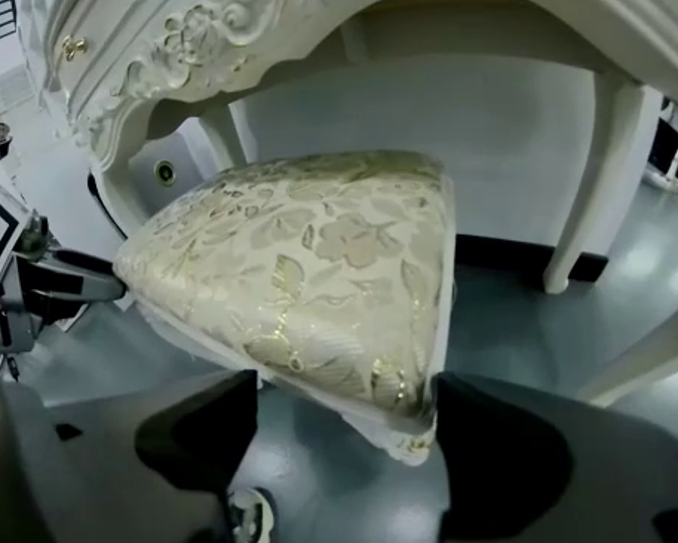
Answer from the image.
Q1. How far away does the point at (244, 104) sit from the point where this was shot? I need it in inches. Leave out the unit.
A1. 20.6

Q2. distance from camera to the point at (247, 282)? I need it in inches. Leave out the unit.
A2. 3.9

Q3. How far is the point at (175, 196) located from the point at (247, 282)? I need it in inches. Leave out the unit.
A3. 28.4

Q4. How far away does the point at (175, 196) sit from the point where this was shot? I need it in inches. Leave out the unit.
A4. 23.4

Q5. Check which of the point at (279, 245) and the point at (290, 408) is farther from the camera.
A5. point at (290, 408)

Q6. Estimate depth: the point at (244, 309). I need it in inches. Leave out the unit.
A6. 3.6

Q7. How long would a straight line from the point at (279, 245) to the point at (494, 346) be? I need it in inches. Leave out the unit.
A7. 21.2

Q8. Please tell me the depth of the point at (494, 346) as seen from the camera. I need it in inches. Leave out the unit.
A8. 17.2

